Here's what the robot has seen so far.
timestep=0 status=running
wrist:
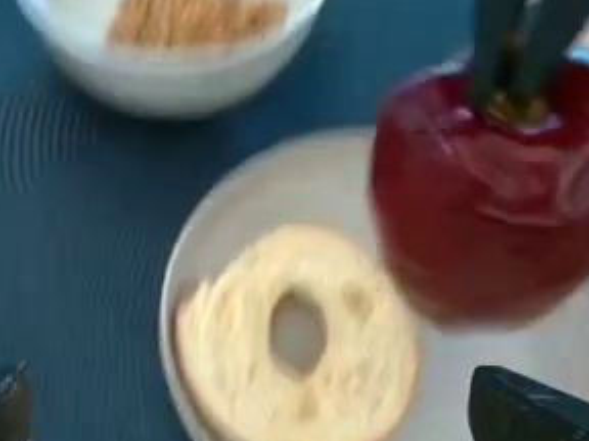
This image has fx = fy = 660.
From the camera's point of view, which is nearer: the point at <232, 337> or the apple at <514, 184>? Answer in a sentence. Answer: For the point at <232, 337> versus the apple at <514, 184>, closer to the camera is the apple at <514, 184>.
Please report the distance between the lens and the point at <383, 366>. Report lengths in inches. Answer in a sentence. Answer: The range from the camera to the point at <383, 366> is 11.2 inches.
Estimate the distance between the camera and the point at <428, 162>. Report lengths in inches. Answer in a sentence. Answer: The point at <428, 162> appears at a camera distance of 7.1 inches.
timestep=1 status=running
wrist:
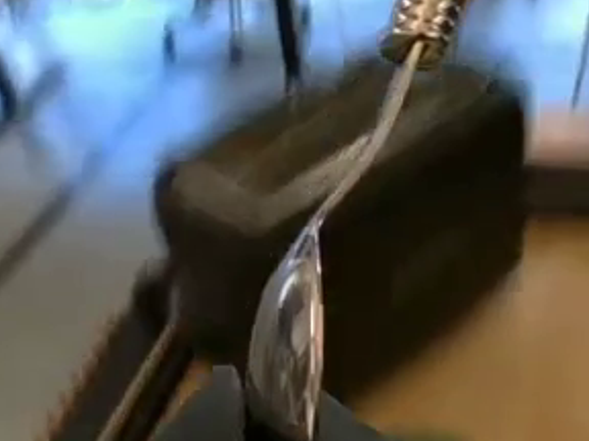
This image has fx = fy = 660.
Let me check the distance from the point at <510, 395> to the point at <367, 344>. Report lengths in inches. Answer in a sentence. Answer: The Euclidean distance from the point at <510, 395> to the point at <367, 344> measures 4.2 inches.
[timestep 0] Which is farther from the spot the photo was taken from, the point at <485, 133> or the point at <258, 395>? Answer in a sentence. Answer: Given the point at <485, 133> and the point at <258, 395>, the farther one from the lens is the point at <258, 395>.
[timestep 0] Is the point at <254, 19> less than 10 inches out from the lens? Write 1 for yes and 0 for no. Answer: 0
